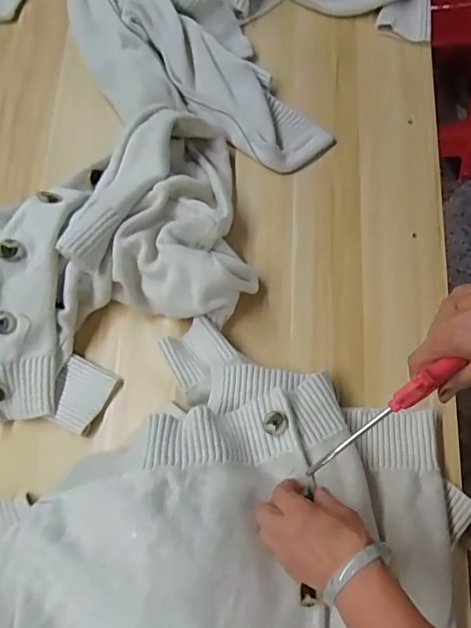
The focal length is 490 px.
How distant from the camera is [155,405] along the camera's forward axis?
0.615 m

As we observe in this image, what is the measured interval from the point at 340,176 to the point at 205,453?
16.11 inches

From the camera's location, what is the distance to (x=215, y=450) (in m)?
0.494

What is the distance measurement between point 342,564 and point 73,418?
365 mm

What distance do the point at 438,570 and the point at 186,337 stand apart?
39.0cm

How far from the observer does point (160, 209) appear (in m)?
0.643

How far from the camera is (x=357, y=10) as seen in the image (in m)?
0.782

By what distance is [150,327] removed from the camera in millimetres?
657

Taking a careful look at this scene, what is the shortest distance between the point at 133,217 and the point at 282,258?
185 millimetres

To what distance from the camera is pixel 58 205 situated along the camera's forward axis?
66.1 cm

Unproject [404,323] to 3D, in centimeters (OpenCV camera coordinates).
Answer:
(21.7, 1.5, 60.4)

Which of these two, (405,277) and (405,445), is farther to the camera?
(405,277)

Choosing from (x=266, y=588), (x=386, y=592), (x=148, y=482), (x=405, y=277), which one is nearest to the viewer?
(x=386, y=592)

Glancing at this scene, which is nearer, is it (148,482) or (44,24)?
(148,482)

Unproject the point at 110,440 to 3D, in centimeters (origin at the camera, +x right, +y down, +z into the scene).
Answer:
(-14.1, 15.4, 60.4)

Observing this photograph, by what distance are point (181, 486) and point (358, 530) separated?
0.564 feet

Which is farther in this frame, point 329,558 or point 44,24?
point 44,24

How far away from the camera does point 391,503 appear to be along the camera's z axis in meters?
0.484

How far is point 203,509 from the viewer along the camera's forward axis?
0.458 meters

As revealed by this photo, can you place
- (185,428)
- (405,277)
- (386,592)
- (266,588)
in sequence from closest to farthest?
(386,592) < (266,588) < (185,428) < (405,277)

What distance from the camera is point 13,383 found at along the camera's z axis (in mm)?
627

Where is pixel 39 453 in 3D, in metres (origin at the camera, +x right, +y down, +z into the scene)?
(-0.228, 0.175, 0.634)

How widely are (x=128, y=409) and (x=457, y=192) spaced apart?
1.211 m
